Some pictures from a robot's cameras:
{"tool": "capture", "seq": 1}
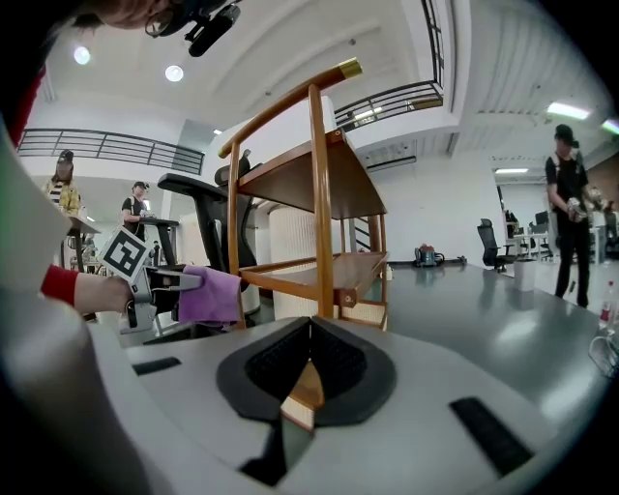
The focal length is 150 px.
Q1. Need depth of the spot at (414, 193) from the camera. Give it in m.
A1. 2.73m

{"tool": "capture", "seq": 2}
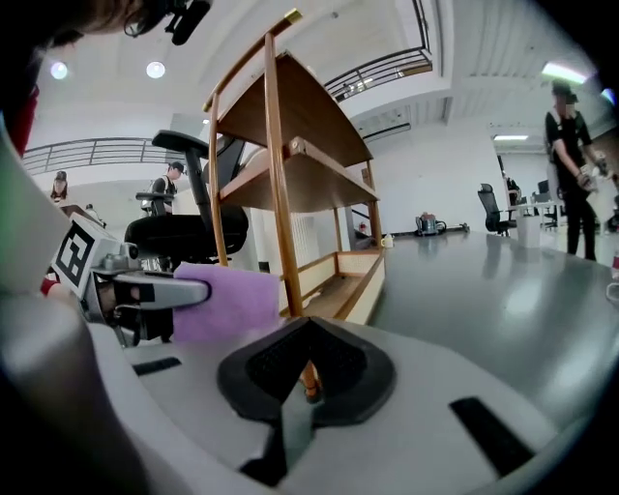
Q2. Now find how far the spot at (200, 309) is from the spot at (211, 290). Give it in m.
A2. 0.02m

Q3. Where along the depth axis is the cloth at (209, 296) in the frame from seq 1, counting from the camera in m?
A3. 0.26m

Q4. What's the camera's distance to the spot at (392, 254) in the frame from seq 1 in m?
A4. 3.08m

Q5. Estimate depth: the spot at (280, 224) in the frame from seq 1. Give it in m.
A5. 0.66m

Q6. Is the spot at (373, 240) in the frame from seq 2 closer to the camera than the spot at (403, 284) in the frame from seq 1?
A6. no

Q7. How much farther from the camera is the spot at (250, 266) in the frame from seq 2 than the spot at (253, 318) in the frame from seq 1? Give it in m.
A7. 0.16m

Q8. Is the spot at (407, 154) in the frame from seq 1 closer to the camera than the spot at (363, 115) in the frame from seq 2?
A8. no

